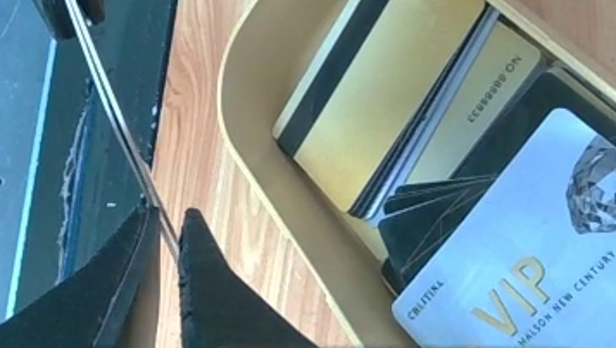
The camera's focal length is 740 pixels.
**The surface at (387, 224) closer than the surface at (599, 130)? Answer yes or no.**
no

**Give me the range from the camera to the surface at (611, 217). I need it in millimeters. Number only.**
191

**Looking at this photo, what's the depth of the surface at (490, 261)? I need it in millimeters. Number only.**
214

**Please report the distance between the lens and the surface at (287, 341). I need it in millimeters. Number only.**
83

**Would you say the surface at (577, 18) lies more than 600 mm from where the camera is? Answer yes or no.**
no

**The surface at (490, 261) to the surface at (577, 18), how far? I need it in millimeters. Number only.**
84

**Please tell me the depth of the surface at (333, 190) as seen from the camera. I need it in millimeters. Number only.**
271

